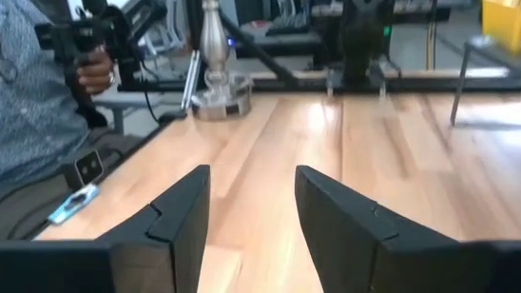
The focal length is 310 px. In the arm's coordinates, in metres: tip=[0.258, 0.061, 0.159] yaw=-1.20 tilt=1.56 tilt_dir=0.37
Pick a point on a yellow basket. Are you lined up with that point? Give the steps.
Yellow basket: pixel (507, 2)
Going straight down, the gripper lands: below the picture
Gap right in the picture ≈ 0.324 m
Gap up in the picture ≈ 0.296 m
Picture right, in the arm's axes = (cos(yaw), sin(yaw)) = (cos(-1.20), sin(-1.20)) = (0.362, -0.932)
Picture up, in the arm's axes = (-sin(yaw), cos(yaw)) = (0.932, 0.362)
Move = gap right × picture right + gap up × picture up = 0.324 × (0.362, -0.932) + 0.296 × (0.932, 0.362) = (0.393, -0.195) m
Goal = tip + move = (0.258, 0.061) + (0.393, -0.195) = (0.651, -0.134) m
Length of the move = √(0.393² + (-0.195)²) = 0.439 m
Lined up (within 0.02 m)? 0.439 ≥ 0.02, so no
